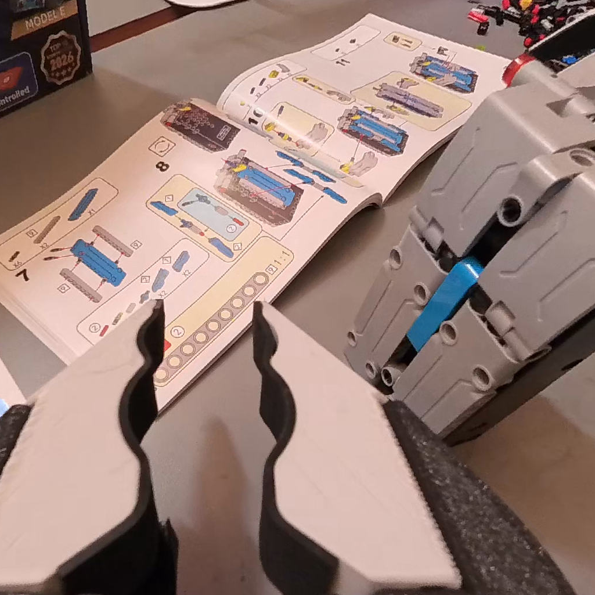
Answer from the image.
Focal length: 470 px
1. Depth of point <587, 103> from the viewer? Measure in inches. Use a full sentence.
From the viewpoint of this photo, point <587, 103> is 5.2 inches away.
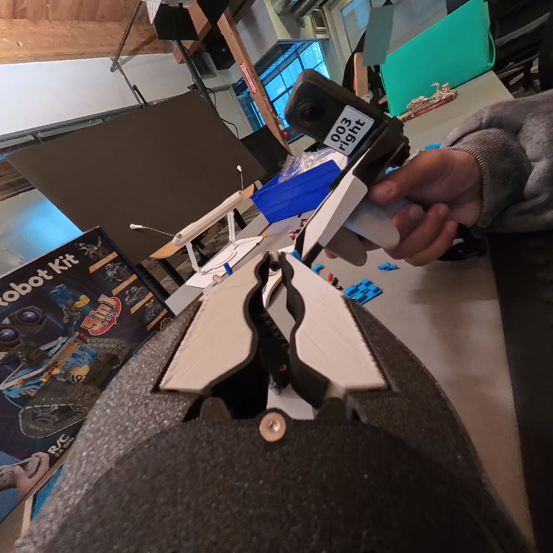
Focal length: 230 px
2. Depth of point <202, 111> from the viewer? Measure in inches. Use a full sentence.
From the viewpoint of this photo, point <202, 111> is 23.9 inches away.
